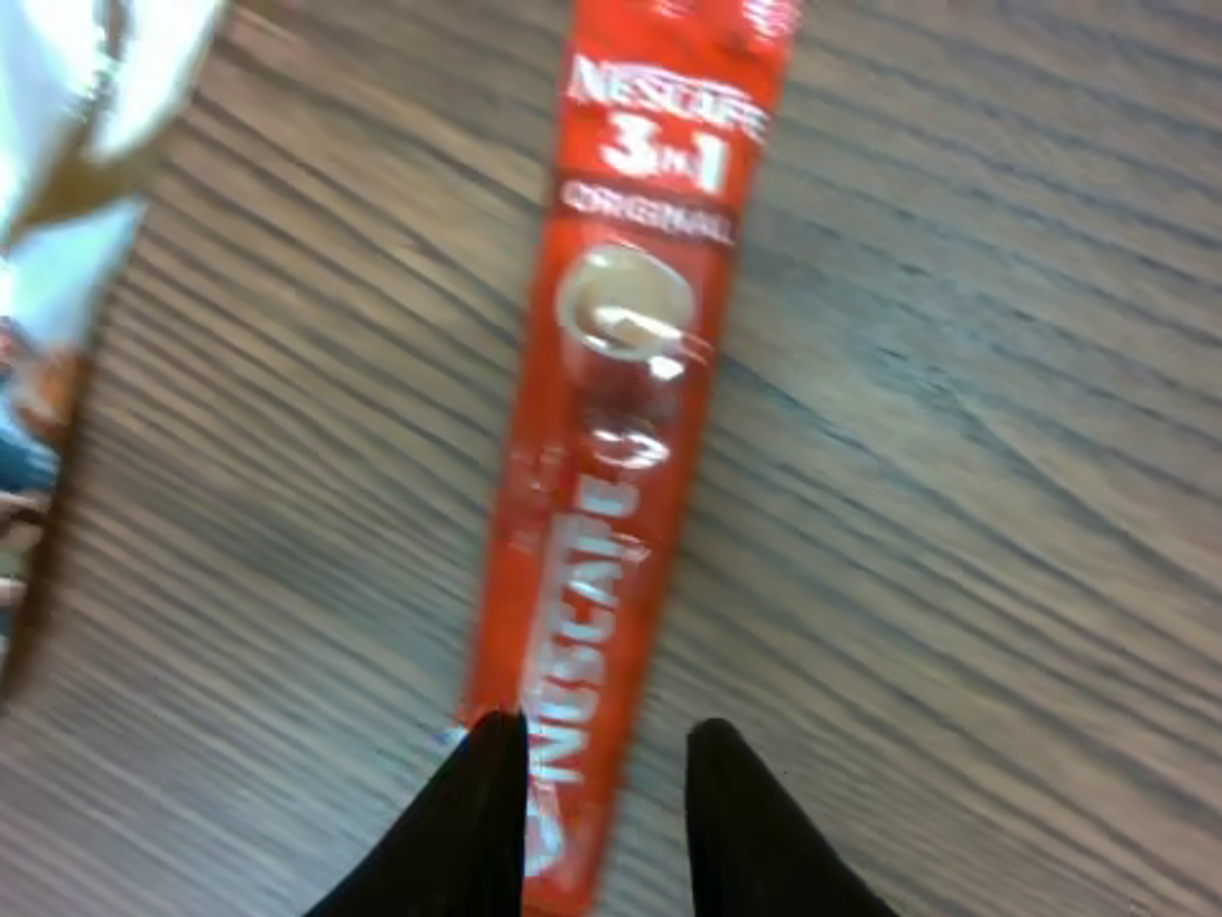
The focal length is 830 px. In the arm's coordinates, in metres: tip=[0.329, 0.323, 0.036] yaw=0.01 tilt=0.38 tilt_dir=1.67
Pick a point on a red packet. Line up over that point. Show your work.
Red packet: at (675, 62)
Where the gripper would land: (622, 670)
Gap right in the image ~ 0.007 m
Gap up in the image ~ 0.092 m
Image right, in the arm's axes = (cos(yaw), sin(yaw)) = (cos(0.01), sin(0.01)) = (1.000, 0.010)
Image up, in the arm's axes = (-sin(yaw), cos(yaw)) = (-0.010, 1.000)
Move = gap right * image right + gap up * image up = 0.007 * (1.000, 0.010) + 0.092 * (-0.010, 1.000) = (0.006, 0.092) m
Target = tip + move = (0.329, 0.323) + (0.006, 0.092) = (0.335, 0.415) m
Length of the move = sqrt(0.006**2 + 0.092**2) = 0.092 m
Already lined up (within 0.02 m)? 0.092 >= 0.02, so no
